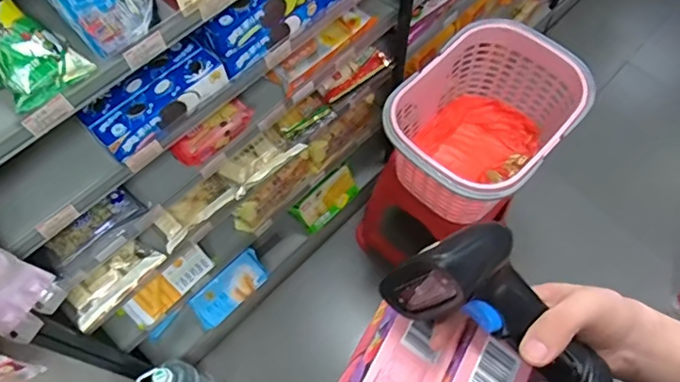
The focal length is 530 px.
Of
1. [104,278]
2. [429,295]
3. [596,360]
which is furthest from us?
[104,278]

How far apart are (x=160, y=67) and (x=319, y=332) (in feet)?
3.99

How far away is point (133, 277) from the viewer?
1.01m

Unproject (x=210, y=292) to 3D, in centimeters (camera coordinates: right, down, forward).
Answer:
(-33.8, 26.4, 137.2)

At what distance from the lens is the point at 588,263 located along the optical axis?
5.298ft

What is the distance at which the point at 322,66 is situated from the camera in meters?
1.04

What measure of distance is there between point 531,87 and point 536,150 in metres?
0.15

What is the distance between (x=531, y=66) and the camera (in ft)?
3.84

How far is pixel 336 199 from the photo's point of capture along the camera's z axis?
5.049 ft

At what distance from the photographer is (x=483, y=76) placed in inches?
49.60

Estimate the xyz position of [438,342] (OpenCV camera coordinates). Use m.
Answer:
(0.064, 0.098, 0.340)

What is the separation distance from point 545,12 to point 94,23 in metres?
1.77

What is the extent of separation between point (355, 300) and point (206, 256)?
751mm

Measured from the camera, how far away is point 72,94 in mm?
639

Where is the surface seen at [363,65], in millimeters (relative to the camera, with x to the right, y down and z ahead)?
(53, -288, 1206)

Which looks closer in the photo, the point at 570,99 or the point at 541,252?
the point at 570,99

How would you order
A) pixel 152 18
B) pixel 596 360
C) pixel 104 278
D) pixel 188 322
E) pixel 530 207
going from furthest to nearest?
pixel 530 207, pixel 188 322, pixel 104 278, pixel 152 18, pixel 596 360

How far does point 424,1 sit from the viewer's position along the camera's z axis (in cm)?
123.0

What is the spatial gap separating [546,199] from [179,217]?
110.2 centimetres

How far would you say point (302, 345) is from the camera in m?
1.75

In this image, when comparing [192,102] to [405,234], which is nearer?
[192,102]

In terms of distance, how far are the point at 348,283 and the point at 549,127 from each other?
35.76 inches

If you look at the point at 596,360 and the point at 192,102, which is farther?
the point at 192,102
